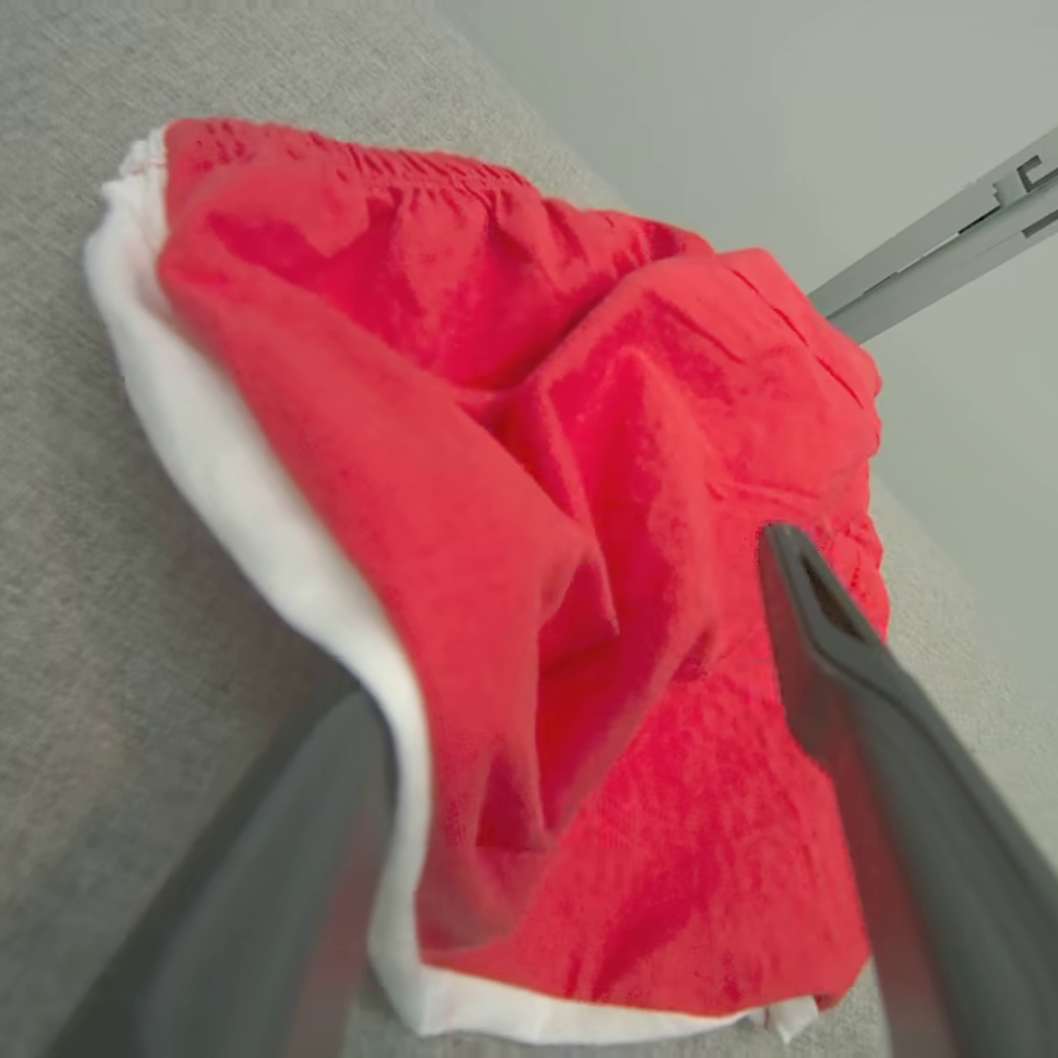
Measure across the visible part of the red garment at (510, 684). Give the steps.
Real size ~ 14.4 cm
Edges: (497, 979), (534, 189)
Apparent size = sqrt((534 - 497)**2 + (979 - 189)**2) = 791 px
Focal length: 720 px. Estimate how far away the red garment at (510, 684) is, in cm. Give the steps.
Distance = focal length * real size / apparent size = 720 * 14.4 / 791 = 13.1 cm
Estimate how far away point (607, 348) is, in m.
0.131
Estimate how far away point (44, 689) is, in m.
0.094
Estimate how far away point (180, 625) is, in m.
0.109
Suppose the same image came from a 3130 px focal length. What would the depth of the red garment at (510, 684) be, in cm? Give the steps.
Distance = focal length * real size / apparent size = 3130 * 14.4 / 791 = 57.0 cm
